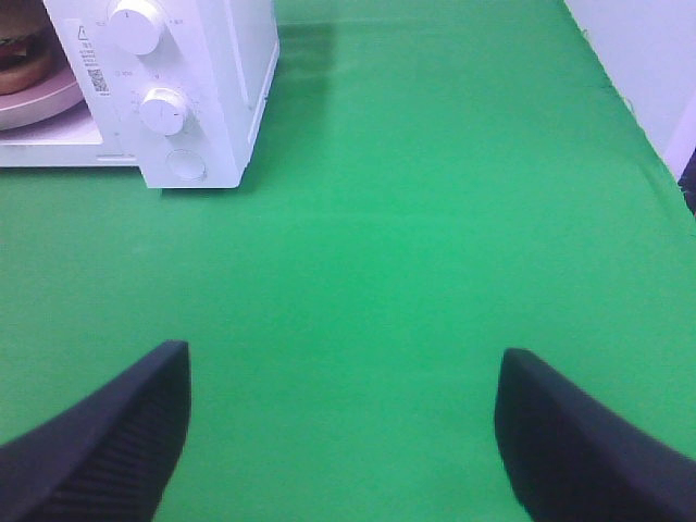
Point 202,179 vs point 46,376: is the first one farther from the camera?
Yes
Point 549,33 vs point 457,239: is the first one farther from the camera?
Yes
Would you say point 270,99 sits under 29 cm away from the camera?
No
